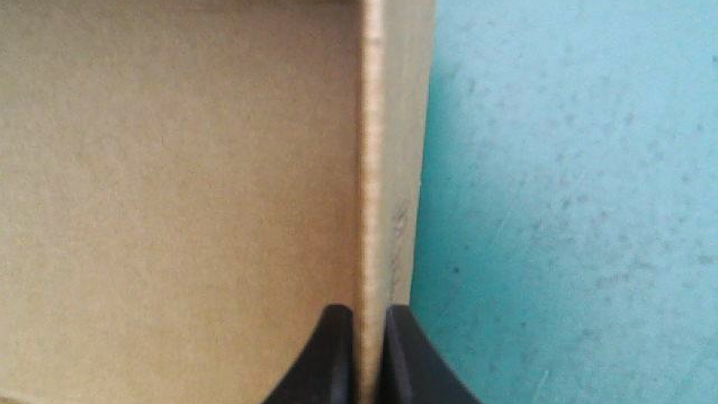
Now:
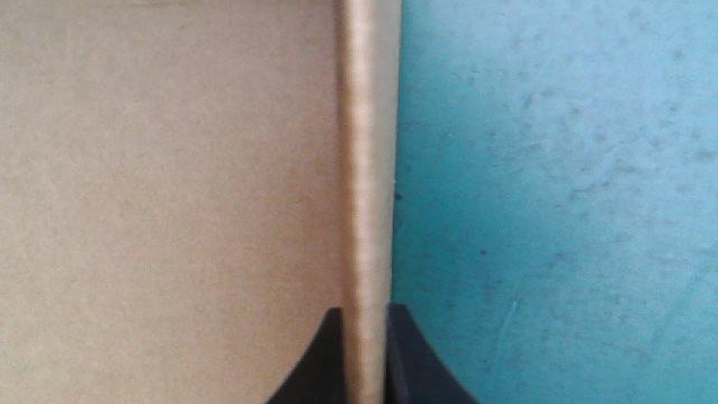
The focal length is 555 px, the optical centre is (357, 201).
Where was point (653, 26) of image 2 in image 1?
[666, 155]
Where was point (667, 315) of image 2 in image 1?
[675, 392]
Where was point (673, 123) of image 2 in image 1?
[681, 231]
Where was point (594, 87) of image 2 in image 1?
[619, 197]
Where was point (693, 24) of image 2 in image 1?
[698, 156]
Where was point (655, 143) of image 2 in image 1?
[666, 246]
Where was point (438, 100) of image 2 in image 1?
[492, 195]
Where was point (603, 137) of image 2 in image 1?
[625, 238]
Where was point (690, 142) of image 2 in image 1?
[695, 248]
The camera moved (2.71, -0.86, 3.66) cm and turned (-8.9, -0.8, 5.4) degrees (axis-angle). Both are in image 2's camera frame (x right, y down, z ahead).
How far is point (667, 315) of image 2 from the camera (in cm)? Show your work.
Match in image 1: (675, 392)
Lens distortion: small
Corrected for the turn = (675, 392) rotated by (8.9, 0.8, -5.4) degrees = (686, 271)
Parallax in y = 271 - 315 = -44 px
Pixels from centre = 271 - 201 = 70 px
Depth = (focal length × move down - pixels from centre × move ahead) / parallax = (555 × (-0.86) - 70 × 3.66) / (-44) = (-477.3 - 256.2) / (-44) = -733.5 / (-44) = 16.7 cm
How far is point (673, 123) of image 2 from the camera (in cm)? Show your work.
Match in image 1: (681, 231)
Lens distortion: small
Corrected for the turn = (681, 231) rotated by (8.9, 0.8, -5.4) degrees = (691, 113)
Parallax in x = 691 - 673 = 18 px
Pixels from centre = 691 - 357 = 334 px
Depth = (focal length × move right - pixels from centre × move ahead) / parallax = (555 × 2.71 - 334 × 3.66) / 18 = (1504.05 - 1222.44) / 18 = 281.61 / 18 = 15.6 cm
